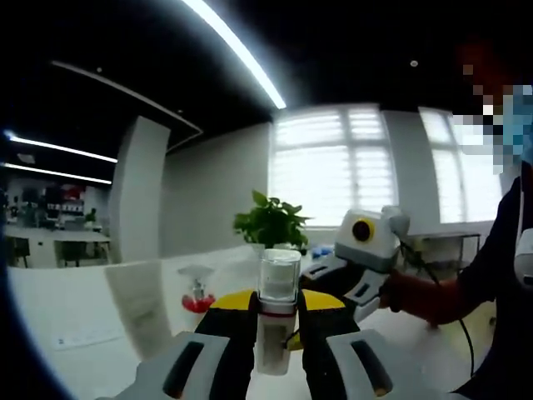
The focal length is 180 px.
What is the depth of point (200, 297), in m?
0.175
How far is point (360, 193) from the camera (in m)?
2.073
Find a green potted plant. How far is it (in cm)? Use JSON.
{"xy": [272, 224], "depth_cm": 79.4}
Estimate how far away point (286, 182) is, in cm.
244.9
